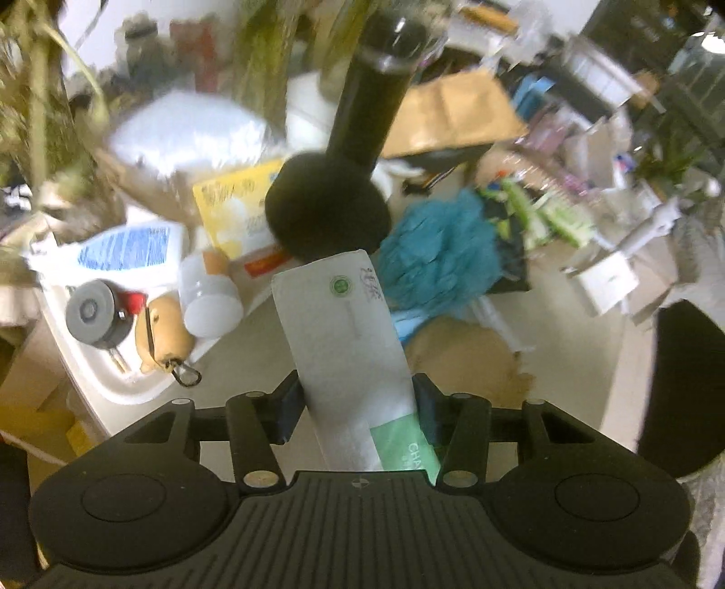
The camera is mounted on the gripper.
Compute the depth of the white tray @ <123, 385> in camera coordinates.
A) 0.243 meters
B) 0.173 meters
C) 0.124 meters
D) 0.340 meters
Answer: A
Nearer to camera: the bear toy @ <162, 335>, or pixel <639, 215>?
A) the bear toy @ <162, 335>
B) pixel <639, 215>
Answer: A
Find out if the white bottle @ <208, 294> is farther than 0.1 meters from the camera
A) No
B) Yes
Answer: B
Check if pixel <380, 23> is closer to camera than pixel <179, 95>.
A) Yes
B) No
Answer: A
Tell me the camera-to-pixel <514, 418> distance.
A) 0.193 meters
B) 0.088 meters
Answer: B
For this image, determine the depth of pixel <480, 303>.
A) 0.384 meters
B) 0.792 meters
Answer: A
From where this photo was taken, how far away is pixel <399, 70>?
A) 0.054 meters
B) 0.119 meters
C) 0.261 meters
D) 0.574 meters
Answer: C
